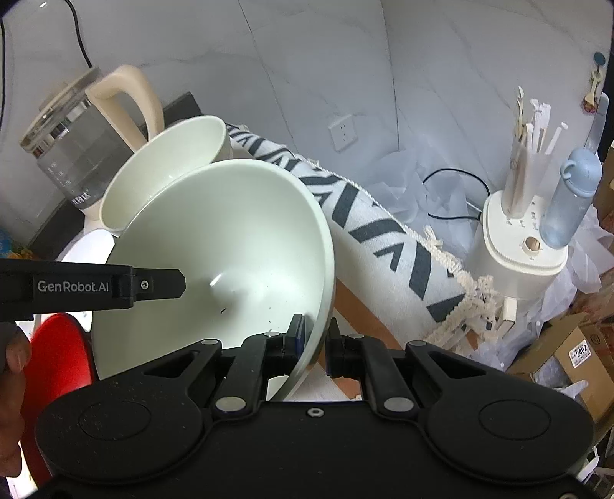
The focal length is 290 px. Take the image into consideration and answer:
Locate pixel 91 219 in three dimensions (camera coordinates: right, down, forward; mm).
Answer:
(-310, -48, 304)

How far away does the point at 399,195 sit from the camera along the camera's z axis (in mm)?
776

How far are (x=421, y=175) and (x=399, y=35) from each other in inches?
16.90

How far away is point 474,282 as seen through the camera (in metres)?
0.180

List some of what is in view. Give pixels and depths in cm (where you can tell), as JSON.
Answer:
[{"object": "blue bottle", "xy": [572, 200]}, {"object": "white appliance", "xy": [518, 253], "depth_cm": 41.9}]

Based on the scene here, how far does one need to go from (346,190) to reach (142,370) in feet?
0.681

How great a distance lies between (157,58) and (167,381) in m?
0.520

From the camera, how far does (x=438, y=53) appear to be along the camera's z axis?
53.6 cm

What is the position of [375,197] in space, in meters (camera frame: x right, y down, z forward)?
(0.165, -0.155, 0.770)

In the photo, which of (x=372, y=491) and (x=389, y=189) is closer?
(x=372, y=491)

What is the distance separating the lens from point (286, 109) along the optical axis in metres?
0.584

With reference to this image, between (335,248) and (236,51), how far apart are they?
0.469 metres

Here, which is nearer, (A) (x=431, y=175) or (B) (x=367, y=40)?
(B) (x=367, y=40)

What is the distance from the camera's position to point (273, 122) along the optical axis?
1.923 feet

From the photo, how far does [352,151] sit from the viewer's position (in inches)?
31.59

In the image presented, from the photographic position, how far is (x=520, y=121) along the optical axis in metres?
0.325

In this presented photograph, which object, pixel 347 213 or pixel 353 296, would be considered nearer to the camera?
pixel 353 296

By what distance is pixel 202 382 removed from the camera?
0.068 metres
